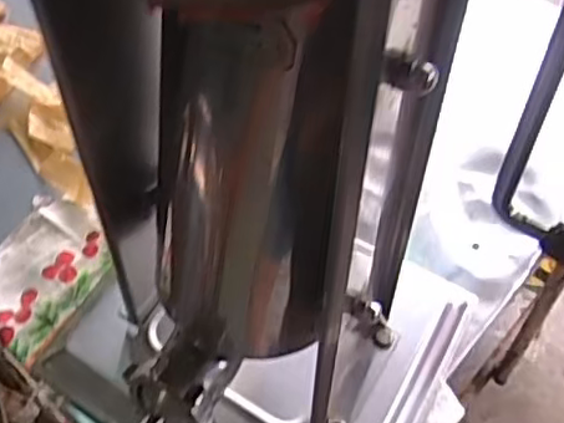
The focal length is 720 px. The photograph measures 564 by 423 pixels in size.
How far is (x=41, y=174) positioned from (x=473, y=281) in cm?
46.7

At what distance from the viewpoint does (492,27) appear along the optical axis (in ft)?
3.392

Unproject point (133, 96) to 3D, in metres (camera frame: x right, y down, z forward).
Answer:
(-0.104, -0.081, 0.488)

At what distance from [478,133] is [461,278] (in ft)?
1.699

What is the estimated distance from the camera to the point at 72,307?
69.4cm

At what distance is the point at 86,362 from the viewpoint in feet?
2.115

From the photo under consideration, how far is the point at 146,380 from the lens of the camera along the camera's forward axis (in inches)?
20.90

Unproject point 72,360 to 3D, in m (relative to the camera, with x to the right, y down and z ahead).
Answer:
(-0.187, 0.129, 0.648)

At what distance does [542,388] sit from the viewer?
1.440 metres

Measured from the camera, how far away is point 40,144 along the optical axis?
804mm

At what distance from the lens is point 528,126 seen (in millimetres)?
314

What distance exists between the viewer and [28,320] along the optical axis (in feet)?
2.216

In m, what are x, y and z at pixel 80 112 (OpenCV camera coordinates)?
(-0.131, -0.064, 0.450)

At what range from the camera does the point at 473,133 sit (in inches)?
47.10
